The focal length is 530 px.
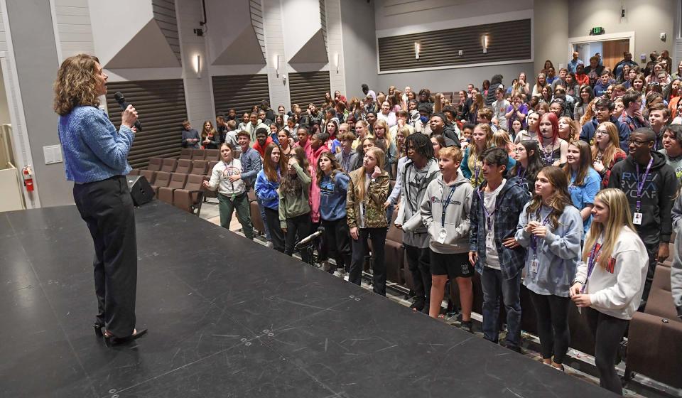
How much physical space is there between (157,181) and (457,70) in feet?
33.7

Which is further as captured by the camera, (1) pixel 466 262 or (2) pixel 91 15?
(2) pixel 91 15

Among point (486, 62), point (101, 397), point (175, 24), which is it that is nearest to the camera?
point (101, 397)

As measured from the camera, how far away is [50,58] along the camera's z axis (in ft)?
31.1

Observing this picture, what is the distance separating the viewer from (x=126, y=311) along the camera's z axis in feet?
8.91

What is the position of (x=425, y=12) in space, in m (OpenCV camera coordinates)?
(2.67, -5.86, 16.67)

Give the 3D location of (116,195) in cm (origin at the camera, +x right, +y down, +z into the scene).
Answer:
(-110, -2, 259)

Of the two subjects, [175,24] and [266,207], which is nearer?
[266,207]

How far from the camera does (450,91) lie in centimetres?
1659

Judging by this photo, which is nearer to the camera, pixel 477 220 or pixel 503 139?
pixel 477 220

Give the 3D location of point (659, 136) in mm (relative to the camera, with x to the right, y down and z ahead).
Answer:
(2955, -577, 4918)

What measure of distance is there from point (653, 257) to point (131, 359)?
11.6 ft

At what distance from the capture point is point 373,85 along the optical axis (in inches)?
728

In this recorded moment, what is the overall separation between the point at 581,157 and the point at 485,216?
3.31ft

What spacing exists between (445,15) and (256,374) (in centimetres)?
1567

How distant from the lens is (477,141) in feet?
16.3

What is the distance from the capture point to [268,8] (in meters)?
14.4

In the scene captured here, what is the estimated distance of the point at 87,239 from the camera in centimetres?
503

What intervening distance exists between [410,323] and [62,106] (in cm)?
206

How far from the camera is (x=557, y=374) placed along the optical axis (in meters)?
2.33

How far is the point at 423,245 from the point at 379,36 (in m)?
15.1

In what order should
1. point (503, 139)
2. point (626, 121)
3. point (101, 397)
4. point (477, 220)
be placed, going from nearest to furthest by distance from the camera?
point (101, 397) → point (477, 220) → point (503, 139) → point (626, 121)

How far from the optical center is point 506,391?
7.33ft
